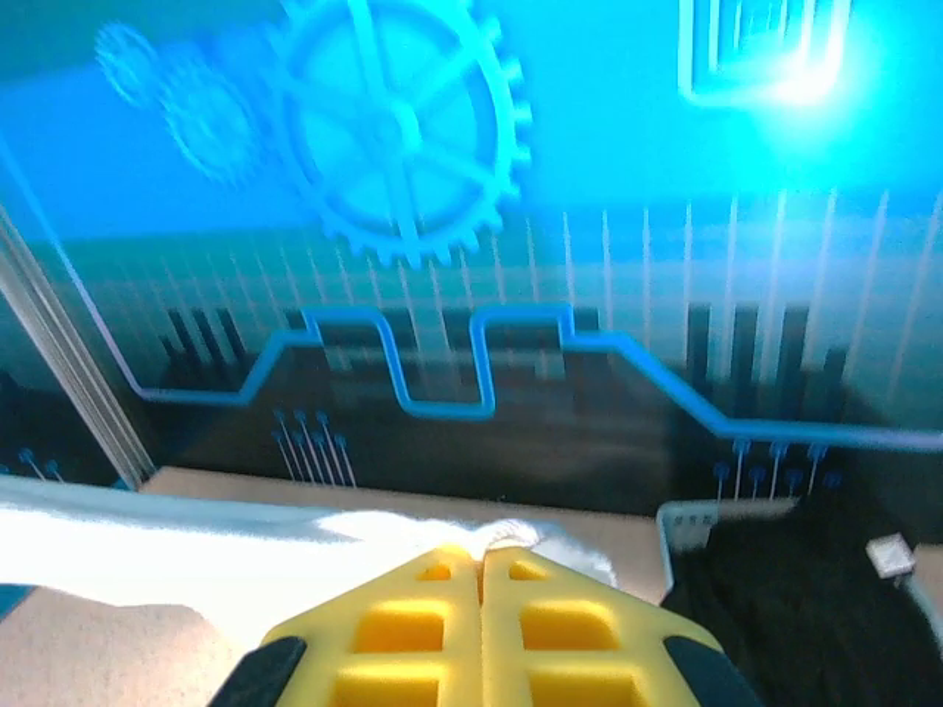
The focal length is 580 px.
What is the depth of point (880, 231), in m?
0.476
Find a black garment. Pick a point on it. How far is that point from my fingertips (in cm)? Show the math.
Where the fingertips would meet: at (482, 573), depth ≈ 9.3 cm
Black garment: at (787, 589), depth ≈ 50.8 cm
Ahead = object depth − fingertip depth = 50.8 − 9.3 = 41.5 cm
Right of the fingertips ≈ 27.8 cm
Down from the fingertips ≈ 17.1 cm
Total distance = √(ahead² + right² + down²) = √(41.5² + 27.8² + 17.1²) = 52.8 cm
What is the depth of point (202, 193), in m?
0.667
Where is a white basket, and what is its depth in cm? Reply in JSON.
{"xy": [685, 522], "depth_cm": 61.2}
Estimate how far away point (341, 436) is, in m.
0.813
